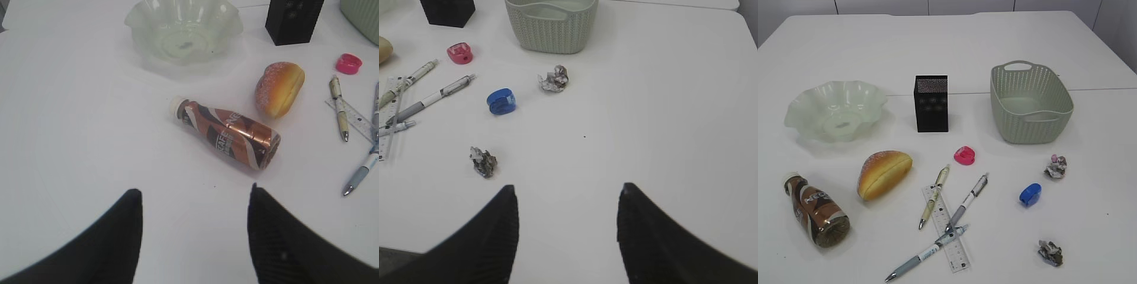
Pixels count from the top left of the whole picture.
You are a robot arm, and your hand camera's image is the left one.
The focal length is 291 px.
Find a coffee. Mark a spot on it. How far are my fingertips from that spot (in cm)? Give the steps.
Where the fingertips would meet: pixel (194, 209), depth ≈ 12.0 cm
Coffee: pixel (231, 132), depth ≈ 38.1 cm
Ahead = object depth - fingertip depth = 38.1 - 12.0 = 26.1 cm
Right of the fingertips ≈ 5.2 cm
Down from the fingertips ≈ -3.1 cm
Total distance = √(ahead² + right² + down²) = √(26.1² + 5.2² + (-3.1)²) = 26.8 cm
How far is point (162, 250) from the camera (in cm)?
34.0
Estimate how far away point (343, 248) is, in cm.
34.0
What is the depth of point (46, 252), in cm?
34.1
